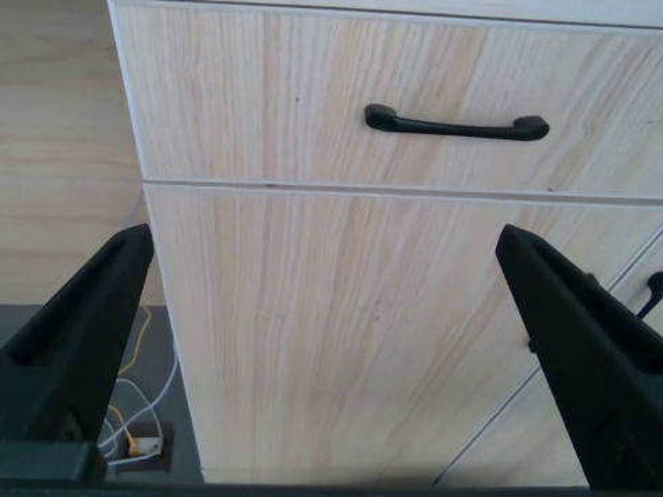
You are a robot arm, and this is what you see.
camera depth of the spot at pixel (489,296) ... 17.9in.
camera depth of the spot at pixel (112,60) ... 29.4in.
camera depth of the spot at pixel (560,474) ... 31.5in.
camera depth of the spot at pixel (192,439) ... 38.6in.
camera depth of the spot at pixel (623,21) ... 11.3in.
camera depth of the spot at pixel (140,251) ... 4.7in.
